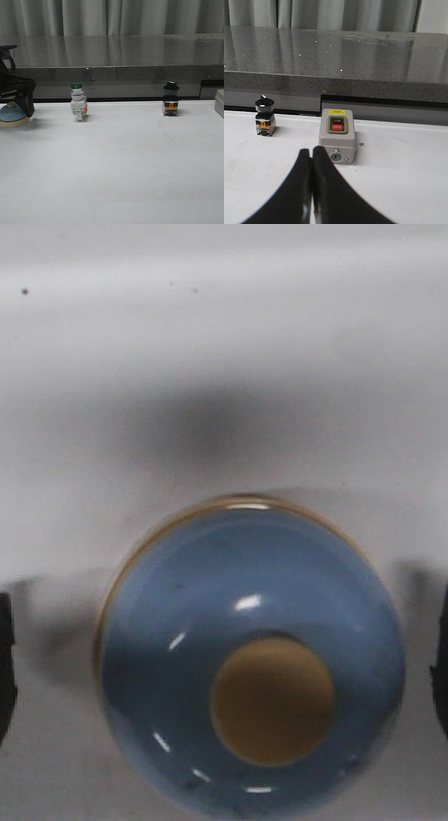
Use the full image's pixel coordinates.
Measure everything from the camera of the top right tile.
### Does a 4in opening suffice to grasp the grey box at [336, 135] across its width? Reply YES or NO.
YES

